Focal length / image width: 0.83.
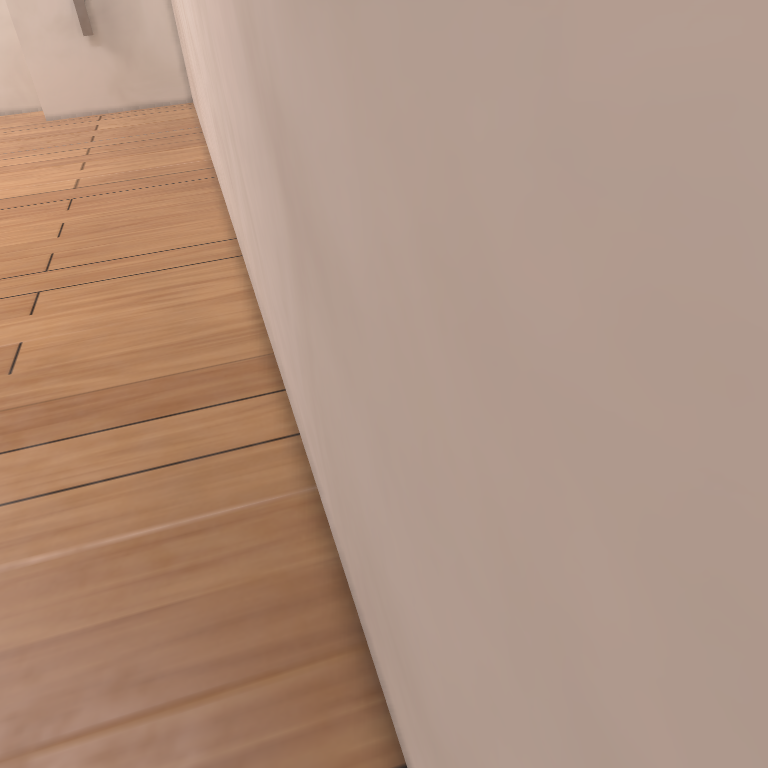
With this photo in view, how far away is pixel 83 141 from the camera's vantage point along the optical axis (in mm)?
3136

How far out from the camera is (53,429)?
44.75 inches

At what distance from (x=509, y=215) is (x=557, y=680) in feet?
0.437

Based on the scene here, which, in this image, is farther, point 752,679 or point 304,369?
point 304,369

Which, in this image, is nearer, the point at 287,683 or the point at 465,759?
the point at 465,759

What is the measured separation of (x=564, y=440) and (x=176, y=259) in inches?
69.32

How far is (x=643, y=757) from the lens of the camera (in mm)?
147

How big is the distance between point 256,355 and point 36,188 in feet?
5.708

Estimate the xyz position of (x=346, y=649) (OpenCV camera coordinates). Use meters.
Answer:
(-0.043, 0.301, 0.734)

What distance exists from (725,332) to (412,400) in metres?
0.193

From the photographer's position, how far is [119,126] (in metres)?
3.384

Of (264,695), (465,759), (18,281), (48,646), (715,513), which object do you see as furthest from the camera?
(18,281)

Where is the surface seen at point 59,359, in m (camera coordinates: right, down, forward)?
(-0.675, -0.051, 1.345)

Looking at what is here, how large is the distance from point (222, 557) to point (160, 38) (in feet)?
11.988

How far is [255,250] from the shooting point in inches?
45.02

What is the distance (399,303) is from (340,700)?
559mm

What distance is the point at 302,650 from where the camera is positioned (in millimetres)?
737

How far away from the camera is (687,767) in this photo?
0.130 meters

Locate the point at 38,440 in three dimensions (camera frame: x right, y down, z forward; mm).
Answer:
(-594, 97, 1113)

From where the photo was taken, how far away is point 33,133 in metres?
3.394

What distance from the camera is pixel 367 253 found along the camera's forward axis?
0.304m

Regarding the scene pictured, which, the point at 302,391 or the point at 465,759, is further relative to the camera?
the point at 302,391

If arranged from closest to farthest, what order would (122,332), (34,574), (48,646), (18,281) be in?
(48,646)
(34,574)
(122,332)
(18,281)
